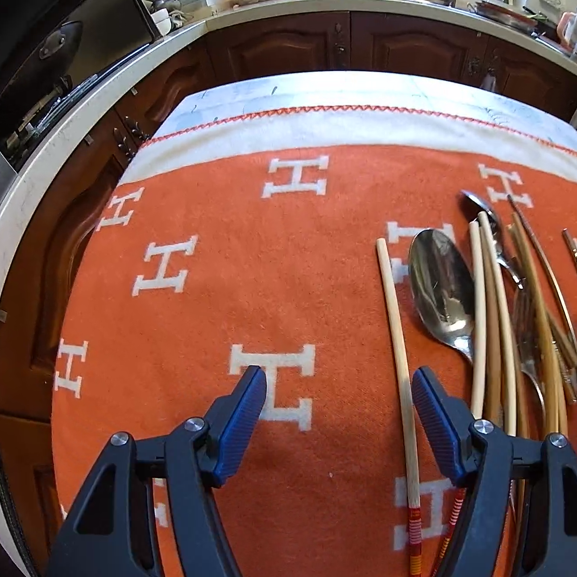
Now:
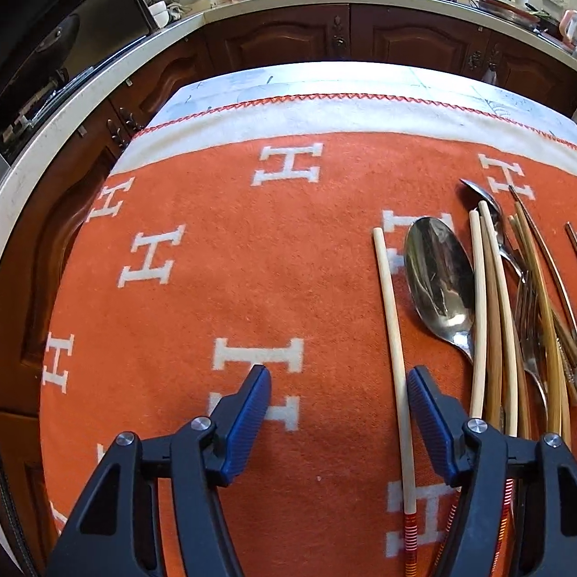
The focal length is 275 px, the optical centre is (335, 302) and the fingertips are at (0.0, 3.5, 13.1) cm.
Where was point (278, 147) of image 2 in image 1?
[286, 160]
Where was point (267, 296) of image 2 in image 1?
[280, 305]
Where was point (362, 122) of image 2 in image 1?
[365, 134]
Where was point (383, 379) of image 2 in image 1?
[389, 381]
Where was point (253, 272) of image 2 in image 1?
[265, 282]
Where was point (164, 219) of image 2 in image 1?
[175, 229]
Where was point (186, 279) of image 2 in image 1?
[200, 288]
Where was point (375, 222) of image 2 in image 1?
[381, 233]
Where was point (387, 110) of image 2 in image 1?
[389, 121]
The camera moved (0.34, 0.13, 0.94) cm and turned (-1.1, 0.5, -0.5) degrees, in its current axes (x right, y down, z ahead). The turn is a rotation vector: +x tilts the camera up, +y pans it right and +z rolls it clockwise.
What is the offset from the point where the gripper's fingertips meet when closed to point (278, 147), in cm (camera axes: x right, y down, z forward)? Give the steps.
In image 1: (286, 160)
Lens distortion: too large to triangulate
Estimated depth ≈ 18.3 cm
Right of the camera ≈ -4.3 cm
Down from the camera ≈ -11.8 cm
Offset = (right, down, depth) − fingertips = (-4.3, -11.8, 18.3) − (0.0, 3.5, 13.1) = (-4.3, -15.3, 5.2) cm
Would closing now pinch that exact spot? no
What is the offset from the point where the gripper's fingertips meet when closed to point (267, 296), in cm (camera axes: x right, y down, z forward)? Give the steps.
In image 1: (280, 305)
Lens distortion: small
Without the rotation = (280, 305) rotated by (1.1, -0.5, 0.5) degrees = (277, 299)
Shift in x = 277 − 267 = 10 px
Pixels from centre = 277 − 335 = -58 px
Depth = (focal length × move right − pixels from centre × move ahead) / shift = (275 × 0.34 − (-58) × 0.94) / 10 = (93.5 − (-54.52)) / 10 = 148.02 / 10 = 14.8 cm
Right of the camera = (x − centre x) × depth / focal length = (267 − 335) × 14.8 / 275 = -3.7 cm
Down from the camera = (y − centre y) × depth / focal length = (296 − 302) × 14.8 / 275 = -0.3 cm
Offset = (right, down, depth) − fingertips = (-3.7, -0.3, 14.8) − (0.0, 3.5, 13.1) = (-3.7, -3.8, 1.7) cm
Would closing now pinch that exact spot? no
